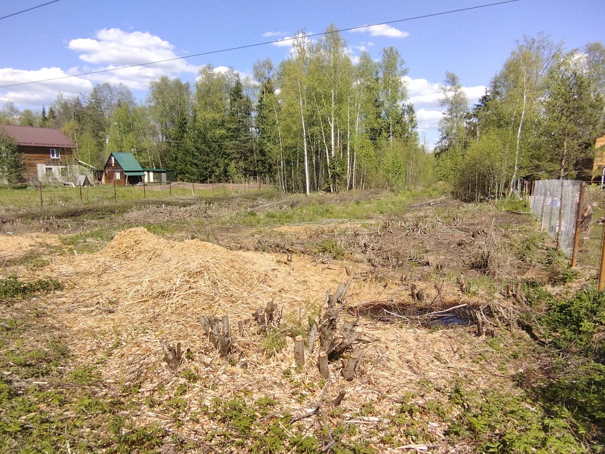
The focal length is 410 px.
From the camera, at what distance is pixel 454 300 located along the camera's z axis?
22.8 ft

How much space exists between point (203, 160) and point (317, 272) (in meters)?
37.5

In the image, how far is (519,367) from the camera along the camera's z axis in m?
4.67

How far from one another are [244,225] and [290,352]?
11039 mm

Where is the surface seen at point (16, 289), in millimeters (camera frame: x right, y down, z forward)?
(-4762, 1037, 6666)

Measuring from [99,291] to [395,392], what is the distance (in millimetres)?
5219

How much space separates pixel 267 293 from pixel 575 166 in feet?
79.4

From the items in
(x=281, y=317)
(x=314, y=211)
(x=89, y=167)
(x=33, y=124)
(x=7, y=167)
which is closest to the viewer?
(x=281, y=317)

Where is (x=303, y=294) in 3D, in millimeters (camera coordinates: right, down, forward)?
(10, 1143, 6902)

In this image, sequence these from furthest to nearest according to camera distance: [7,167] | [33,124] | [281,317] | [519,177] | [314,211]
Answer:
[33,124] > [7,167] > [519,177] > [314,211] > [281,317]

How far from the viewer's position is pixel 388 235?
12.0 m

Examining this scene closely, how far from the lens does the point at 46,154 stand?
4342 centimetres

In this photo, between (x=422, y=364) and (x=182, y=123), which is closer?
(x=422, y=364)

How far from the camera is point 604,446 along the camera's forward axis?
3211mm

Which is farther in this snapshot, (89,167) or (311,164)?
(89,167)

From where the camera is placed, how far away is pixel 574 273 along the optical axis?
7.70 metres

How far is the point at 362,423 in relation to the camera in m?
3.54

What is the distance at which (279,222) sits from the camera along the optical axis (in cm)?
1613

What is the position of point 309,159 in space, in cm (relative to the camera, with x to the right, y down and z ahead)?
(63, -619, 3730)

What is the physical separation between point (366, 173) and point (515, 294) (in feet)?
87.9

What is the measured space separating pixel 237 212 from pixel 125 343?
13.8 meters

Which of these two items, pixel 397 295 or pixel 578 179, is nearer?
pixel 397 295

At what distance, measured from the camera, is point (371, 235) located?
1119cm
